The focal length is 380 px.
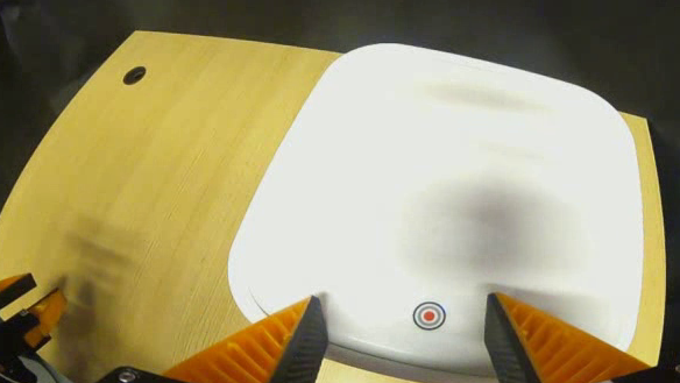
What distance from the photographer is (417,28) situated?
41.5 cm

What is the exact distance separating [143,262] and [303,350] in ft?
1.191

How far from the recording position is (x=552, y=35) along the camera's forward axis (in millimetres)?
340

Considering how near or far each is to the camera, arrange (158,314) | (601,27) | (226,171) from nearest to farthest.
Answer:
(601,27) → (158,314) → (226,171)

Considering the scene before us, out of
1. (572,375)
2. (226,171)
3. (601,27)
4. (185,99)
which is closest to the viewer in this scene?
(572,375)

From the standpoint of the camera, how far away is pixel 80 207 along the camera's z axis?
44.7 centimetres

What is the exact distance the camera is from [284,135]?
0.463 metres

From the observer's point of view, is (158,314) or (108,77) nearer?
(158,314)

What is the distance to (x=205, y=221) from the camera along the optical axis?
0.422 metres

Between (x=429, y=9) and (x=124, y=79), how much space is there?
1.722 ft

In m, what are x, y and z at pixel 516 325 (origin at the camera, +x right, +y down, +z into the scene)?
(0.063, 0.059, 0.120)

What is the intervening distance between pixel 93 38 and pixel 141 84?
0.231 meters

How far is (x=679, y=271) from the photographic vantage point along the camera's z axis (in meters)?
0.530

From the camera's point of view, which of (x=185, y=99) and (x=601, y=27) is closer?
(x=601, y=27)

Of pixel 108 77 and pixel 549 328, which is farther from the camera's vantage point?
pixel 108 77

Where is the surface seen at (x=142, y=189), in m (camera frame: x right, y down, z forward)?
(-0.265, 0.005, 0.450)

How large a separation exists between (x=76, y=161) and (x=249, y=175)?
32.0 cm

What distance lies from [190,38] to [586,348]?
0.701 m

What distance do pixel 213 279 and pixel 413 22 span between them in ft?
1.368

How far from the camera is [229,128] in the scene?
47.8 centimetres

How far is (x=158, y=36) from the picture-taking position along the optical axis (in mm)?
598

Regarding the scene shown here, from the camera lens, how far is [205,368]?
0.101 m

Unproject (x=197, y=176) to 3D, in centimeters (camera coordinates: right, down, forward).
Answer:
(-18.2, -1.7, 45.0)
